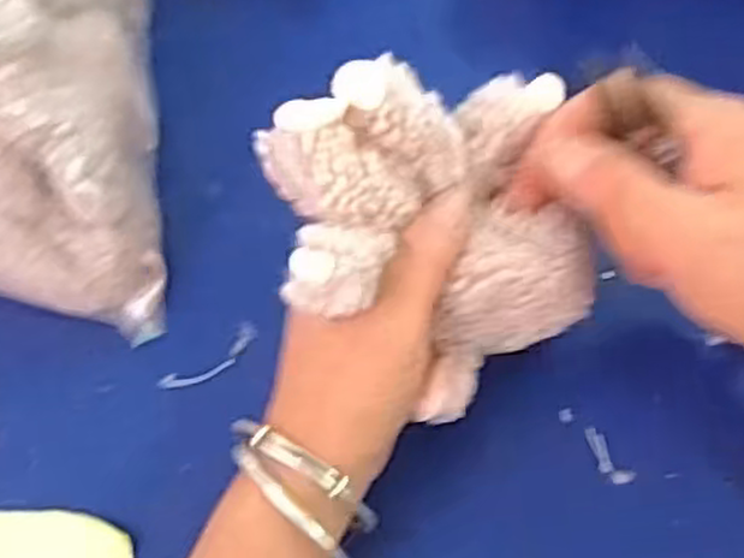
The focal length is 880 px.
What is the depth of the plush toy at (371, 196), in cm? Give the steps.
Edges: (414, 72), (416, 422)
Physical size ≈ 13.1 cm
Size in pixels = sqrt((416 - 414)^2 + (422 - 72)^2) = 350 px
Depth = focal length * physical size / size in pixels = 880 * 13.1 / 350 = 32.9 cm
